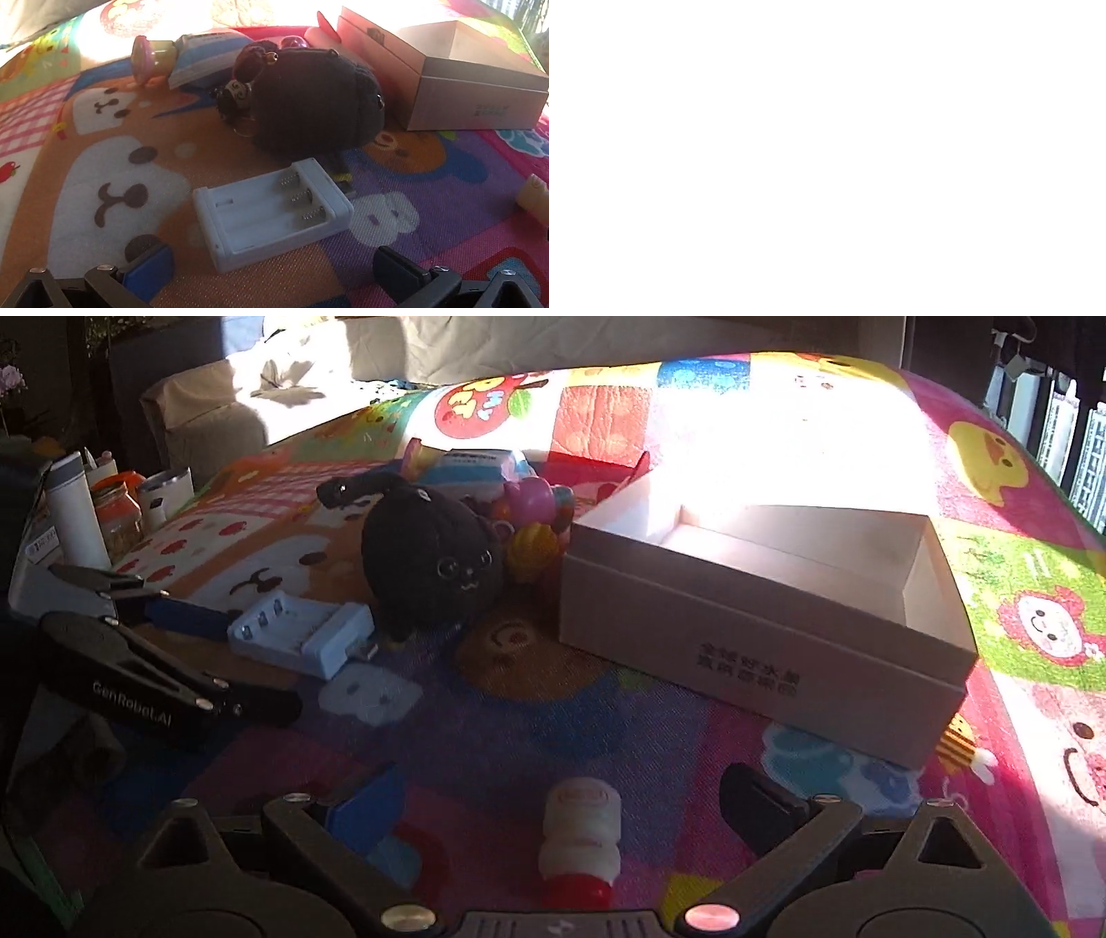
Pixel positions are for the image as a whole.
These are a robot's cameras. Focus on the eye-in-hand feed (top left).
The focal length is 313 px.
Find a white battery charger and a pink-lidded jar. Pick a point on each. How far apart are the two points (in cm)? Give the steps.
White battery charger: pixel (271, 213), depth ≈ 16.4 cm
Pink-lidded jar: pixel (150, 60), depth ≈ 28.5 cm
Offset across the image ≈ 18.3 cm
Depth offset = 28.5 − 16.4 = 12.1 cm
Straight-line distance = √(offset across the image² + depth offset²) = √(18.3² + 12.1²) = 21.9 cm
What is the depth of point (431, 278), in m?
0.09
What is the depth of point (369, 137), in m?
0.19
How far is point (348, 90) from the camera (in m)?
0.18
